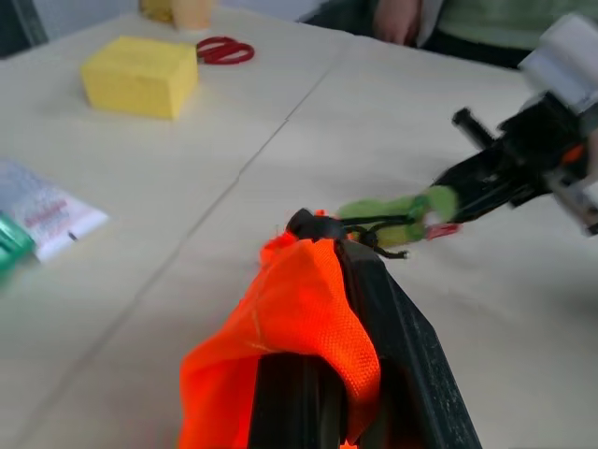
Range to pixel column 195, row 233? A rough figure will do.
32 centimeters
How much distance separates the camera from pixel column 379, row 306? A rough figure will do.
7 centimeters
Compute the depth of pixel column 304, row 303 in camera coordinates. A rough figure will do.
6 centimeters
How far back from pixel column 309, row 358 is pixel column 52, row 431 along the optical axis? A rough figure will do.
15 centimeters
I'd like the distance from the camera to pixel column 130, row 117. A rough figure will do.
44 centimeters
is pixel column 430, row 333 closer than 4.2 centimeters to the camera
No
I want to know how far pixel column 430, row 333 is from pixel column 379, row 306. A rough figure will do.
1 centimeter
